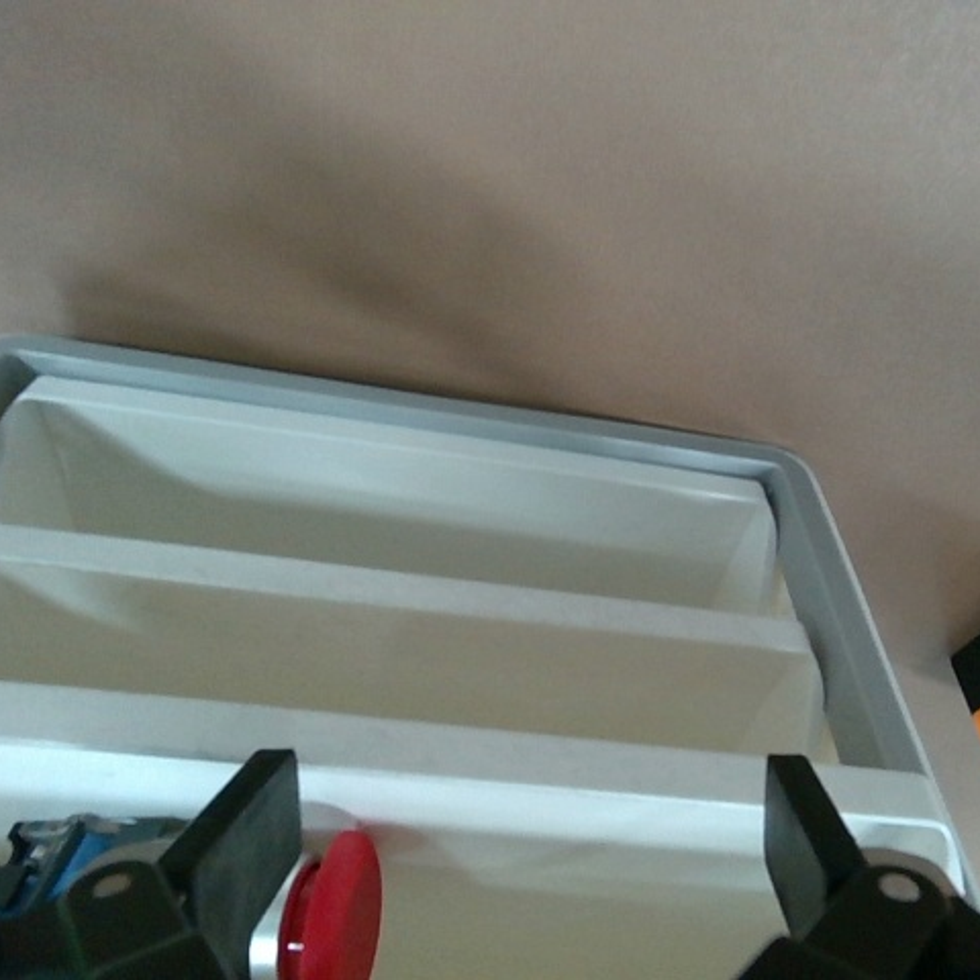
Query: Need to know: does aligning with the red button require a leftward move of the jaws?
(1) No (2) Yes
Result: (2)
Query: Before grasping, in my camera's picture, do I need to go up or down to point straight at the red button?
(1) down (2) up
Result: (1)
